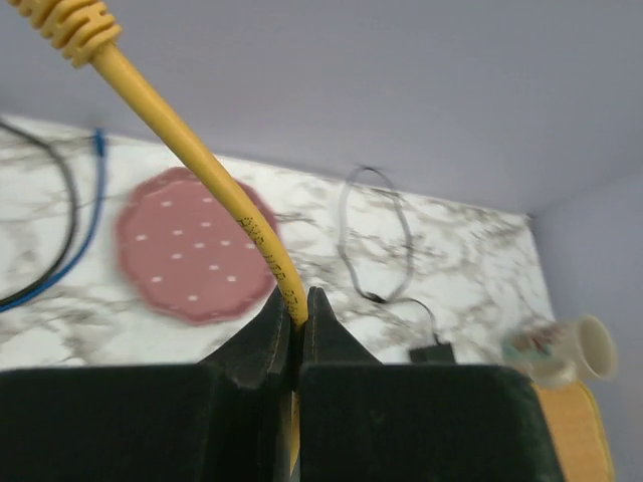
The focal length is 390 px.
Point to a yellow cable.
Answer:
(200, 162)

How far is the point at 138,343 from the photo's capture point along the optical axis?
41.6 cm

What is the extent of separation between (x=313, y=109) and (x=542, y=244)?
0.649 m

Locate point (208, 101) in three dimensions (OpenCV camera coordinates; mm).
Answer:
(-129, -160, 435)

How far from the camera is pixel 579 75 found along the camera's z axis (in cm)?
43.6

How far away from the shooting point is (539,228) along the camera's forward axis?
0.866 metres

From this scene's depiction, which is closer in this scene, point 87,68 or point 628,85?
point 87,68

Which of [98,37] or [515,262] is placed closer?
[98,37]

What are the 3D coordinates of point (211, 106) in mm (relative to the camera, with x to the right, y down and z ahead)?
(-127, -157, 443)

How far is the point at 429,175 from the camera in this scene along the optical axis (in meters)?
0.646

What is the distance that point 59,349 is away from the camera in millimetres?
382

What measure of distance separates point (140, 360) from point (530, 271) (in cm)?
71.5

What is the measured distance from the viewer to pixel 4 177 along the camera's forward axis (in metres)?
0.409

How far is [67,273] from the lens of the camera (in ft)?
1.335

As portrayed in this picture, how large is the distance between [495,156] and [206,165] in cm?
60.9

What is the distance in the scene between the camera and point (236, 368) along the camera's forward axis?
0.075m

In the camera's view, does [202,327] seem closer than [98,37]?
No

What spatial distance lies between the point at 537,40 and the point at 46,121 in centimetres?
53.1
